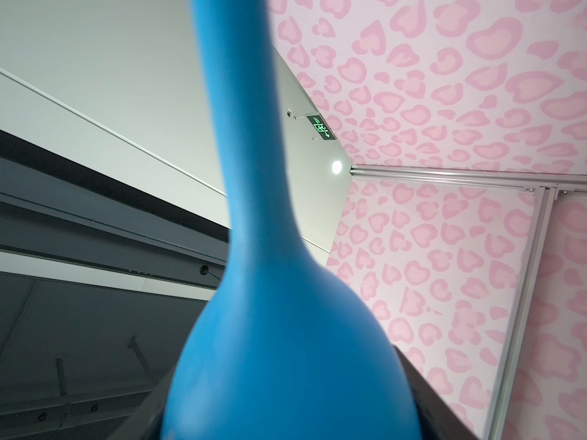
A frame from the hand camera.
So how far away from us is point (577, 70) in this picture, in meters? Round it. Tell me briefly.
The estimated depth of point (577, 70) from the camera is 0.40 meters.
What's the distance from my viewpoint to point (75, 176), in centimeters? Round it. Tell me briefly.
Point (75, 176) sits 141 centimeters from the camera.
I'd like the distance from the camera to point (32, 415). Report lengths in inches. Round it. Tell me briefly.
The distance from the camera to point (32, 415) is 65 inches.
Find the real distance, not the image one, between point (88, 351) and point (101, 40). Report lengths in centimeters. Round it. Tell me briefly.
Taking depth into account, point (88, 351) and point (101, 40) are 213 centimeters apart.
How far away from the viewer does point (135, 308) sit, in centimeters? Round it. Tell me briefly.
From the viewpoint of this photo, point (135, 308) is 216 centimeters away.
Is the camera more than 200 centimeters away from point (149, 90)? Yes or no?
No
